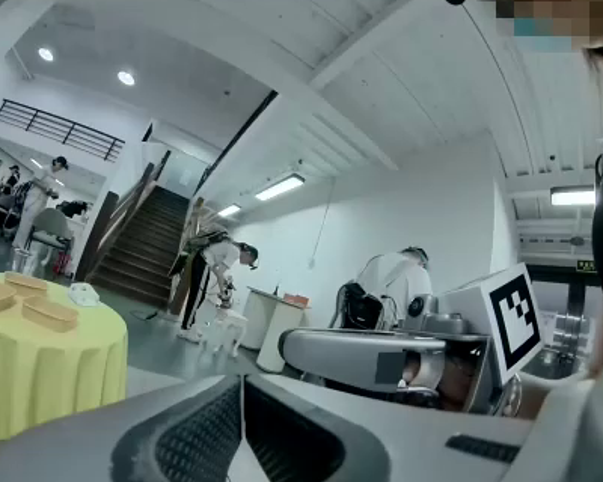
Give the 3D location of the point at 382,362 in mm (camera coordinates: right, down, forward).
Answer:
(53, 73, 131)

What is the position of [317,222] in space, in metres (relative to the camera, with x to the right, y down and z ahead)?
(0.218, -0.256, 3.165)

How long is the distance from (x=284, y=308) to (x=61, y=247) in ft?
8.74

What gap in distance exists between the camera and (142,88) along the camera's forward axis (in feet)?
16.65

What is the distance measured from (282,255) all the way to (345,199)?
1244 millimetres

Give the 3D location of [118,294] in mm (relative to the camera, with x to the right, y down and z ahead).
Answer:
(-2415, 692, 2343)

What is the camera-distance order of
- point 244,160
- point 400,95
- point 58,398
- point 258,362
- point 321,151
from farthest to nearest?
point 244,160
point 321,151
point 258,362
point 400,95
point 58,398

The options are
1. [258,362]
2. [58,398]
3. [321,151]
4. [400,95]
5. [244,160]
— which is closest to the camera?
[58,398]

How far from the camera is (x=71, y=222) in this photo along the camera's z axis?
1974 millimetres

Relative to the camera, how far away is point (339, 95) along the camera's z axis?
1.95 meters

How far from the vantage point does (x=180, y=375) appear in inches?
48.25

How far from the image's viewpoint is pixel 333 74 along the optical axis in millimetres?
1584

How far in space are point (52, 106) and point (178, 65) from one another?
4.15 m

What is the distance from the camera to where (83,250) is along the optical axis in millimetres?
1997

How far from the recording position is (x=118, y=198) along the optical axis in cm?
237.5

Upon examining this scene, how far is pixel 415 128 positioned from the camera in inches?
82.14

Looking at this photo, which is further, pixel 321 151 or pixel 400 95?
pixel 321 151

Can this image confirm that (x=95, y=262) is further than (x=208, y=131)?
No

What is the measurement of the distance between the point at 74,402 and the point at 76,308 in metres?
0.38

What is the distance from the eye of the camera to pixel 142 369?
3.441 ft

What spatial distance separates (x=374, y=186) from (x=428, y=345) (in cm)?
266.4

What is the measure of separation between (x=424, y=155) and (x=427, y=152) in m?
0.04
